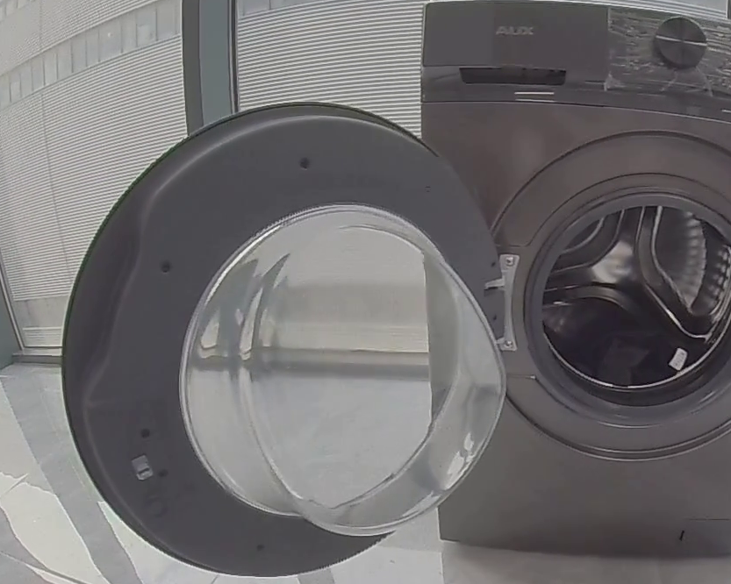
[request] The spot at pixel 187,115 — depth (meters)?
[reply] 1.345
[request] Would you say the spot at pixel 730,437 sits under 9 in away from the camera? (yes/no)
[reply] No
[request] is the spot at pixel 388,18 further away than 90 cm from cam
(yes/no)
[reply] Yes
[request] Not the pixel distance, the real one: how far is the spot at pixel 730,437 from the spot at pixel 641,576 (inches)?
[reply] 11.8
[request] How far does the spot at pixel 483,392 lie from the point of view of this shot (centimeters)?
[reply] 42.9
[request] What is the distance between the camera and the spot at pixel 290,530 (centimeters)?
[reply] 41.3
